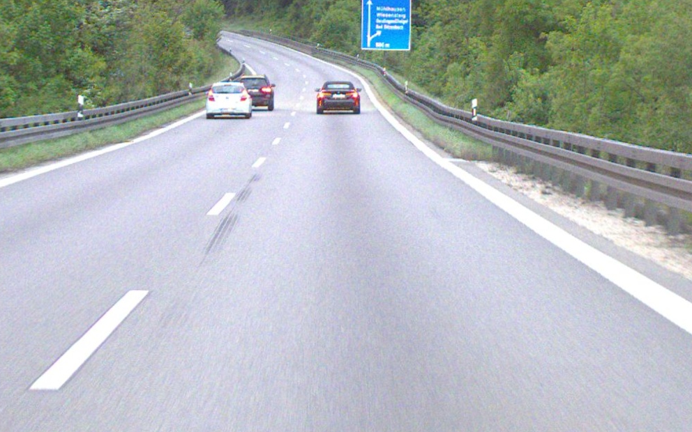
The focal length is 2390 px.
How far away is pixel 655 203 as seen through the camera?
31.1 metres

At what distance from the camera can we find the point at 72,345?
14.5 meters

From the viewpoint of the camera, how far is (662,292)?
18.8 meters

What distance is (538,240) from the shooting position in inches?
980

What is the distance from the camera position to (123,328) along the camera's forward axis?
1559 centimetres

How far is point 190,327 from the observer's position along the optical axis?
15821 millimetres

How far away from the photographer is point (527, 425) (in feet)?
37.0

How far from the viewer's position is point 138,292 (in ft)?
59.8
